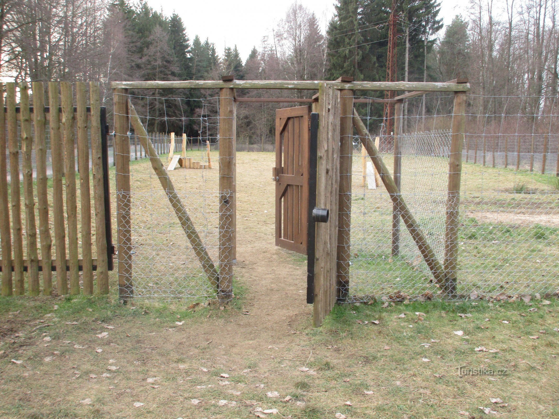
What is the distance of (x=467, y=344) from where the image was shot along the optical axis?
378cm

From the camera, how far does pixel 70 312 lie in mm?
4379

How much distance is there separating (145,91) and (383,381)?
39.4m

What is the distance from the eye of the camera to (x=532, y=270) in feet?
18.0

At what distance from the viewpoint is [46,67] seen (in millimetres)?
16188

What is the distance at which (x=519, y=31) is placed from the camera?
2852 cm

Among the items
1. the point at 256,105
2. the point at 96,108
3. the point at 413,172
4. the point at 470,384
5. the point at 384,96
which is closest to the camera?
the point at 470,384

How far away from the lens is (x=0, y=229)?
4.65 m

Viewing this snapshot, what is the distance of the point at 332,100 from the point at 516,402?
290 cm

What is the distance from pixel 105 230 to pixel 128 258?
1.30 ft

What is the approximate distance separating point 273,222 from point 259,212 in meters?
1.03

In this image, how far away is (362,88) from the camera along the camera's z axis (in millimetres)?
4484

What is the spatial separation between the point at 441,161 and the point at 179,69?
142ft

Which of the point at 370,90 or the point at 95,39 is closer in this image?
the point at 370,90

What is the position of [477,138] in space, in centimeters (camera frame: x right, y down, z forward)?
(975, -347, 2081)

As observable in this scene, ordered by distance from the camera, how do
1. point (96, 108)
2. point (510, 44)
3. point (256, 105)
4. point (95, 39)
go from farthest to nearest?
point (256, 105) > point (510, 44) > point (95, 39) > point (96, 108)

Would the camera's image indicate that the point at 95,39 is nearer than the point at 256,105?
Yes

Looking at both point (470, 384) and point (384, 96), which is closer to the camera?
point (470, 384)

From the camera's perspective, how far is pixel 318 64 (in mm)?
39312

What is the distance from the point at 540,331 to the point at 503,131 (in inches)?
827

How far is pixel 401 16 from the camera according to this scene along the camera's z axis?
33.8m

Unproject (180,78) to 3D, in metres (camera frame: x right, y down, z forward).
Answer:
(-11.20, -14.81, 48.03)

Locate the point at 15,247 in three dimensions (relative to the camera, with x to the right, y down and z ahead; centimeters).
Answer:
(-292, 42, 468)
